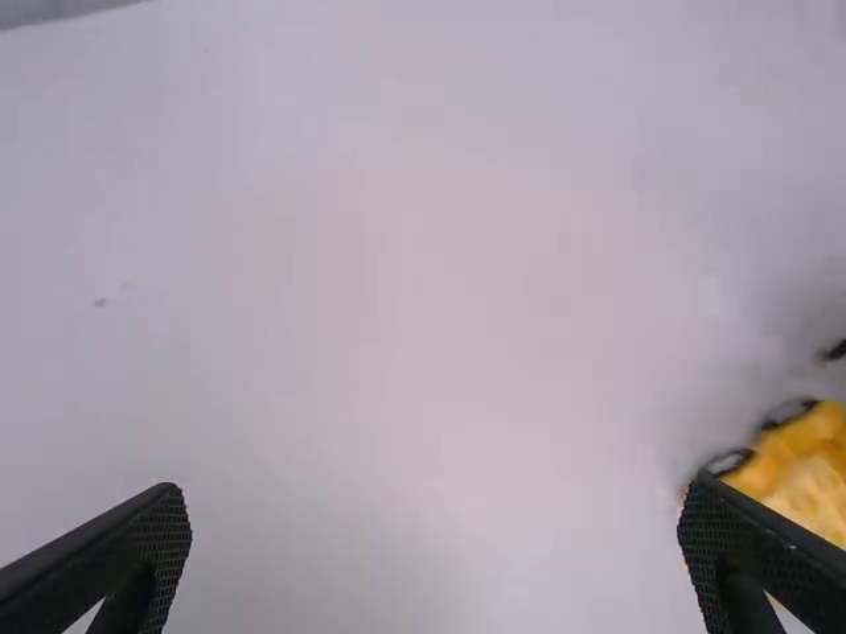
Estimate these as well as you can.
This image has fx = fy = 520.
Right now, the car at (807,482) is 19.5 cm from the gripper tips.
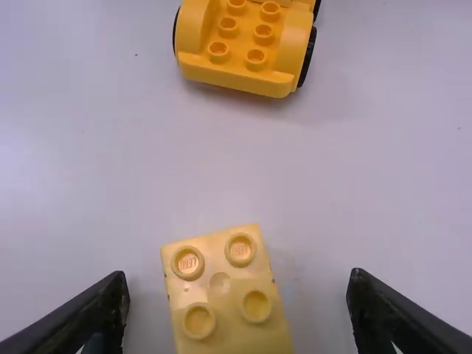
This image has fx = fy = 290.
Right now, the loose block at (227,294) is 1.4 cm from the gripper tips.
